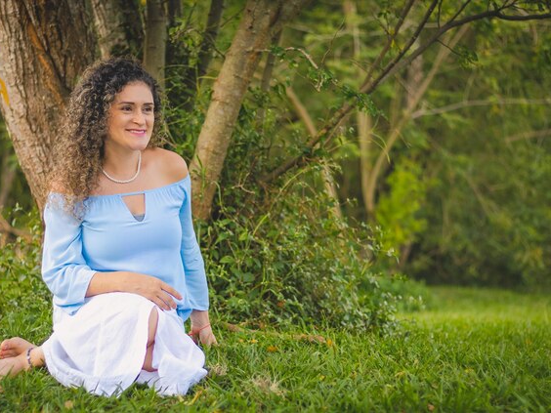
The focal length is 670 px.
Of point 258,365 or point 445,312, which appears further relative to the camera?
point 445,312

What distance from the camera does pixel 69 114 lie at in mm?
3023

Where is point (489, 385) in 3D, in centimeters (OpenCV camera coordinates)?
(90, 75, 280)

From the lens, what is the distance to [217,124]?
13.5ft

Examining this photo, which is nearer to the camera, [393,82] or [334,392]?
[334,392]

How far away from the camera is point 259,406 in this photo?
2.62m

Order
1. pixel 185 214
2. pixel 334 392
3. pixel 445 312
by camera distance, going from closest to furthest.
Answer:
1. pixel 334 392
2. pixel 185 214
3. pixel 445 312

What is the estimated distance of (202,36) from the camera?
4589mm

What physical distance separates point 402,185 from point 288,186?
22.9 feet

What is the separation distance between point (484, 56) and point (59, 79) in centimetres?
703

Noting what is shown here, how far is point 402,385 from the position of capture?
9.26 feet

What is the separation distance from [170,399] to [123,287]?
499 mm

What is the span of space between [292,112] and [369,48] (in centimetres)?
174

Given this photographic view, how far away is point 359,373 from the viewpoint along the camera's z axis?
3.02m

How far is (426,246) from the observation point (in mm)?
14364

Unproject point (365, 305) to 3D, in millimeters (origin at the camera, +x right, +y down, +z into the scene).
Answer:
(610, 666, 4500)

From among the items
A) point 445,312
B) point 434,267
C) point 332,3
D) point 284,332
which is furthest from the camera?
point 434,267

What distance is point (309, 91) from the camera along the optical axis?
12.6 meters

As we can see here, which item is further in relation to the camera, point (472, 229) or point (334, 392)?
point (472, 229)

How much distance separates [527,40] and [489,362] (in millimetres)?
7392

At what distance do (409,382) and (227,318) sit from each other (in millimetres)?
1306

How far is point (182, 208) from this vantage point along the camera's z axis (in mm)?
3216

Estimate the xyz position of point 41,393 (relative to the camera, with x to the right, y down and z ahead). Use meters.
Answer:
(-0.94, 0.75, 2.68)
